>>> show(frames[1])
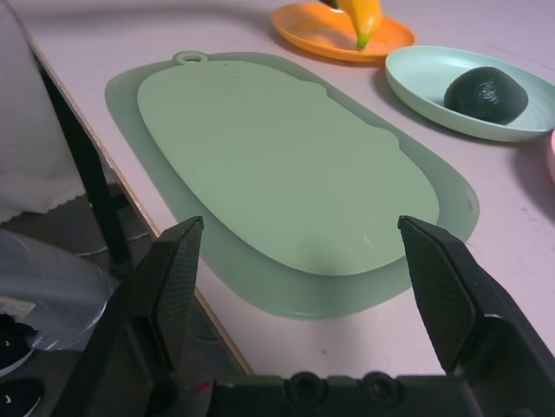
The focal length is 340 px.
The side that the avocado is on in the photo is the right.
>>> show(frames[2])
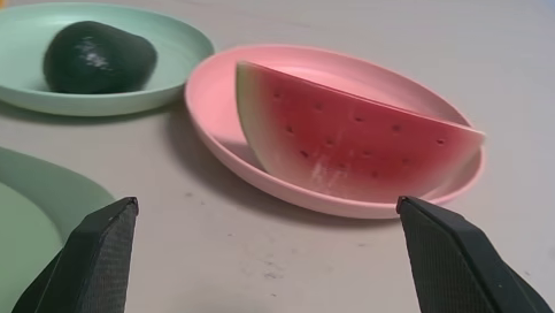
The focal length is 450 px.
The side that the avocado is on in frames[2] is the left.
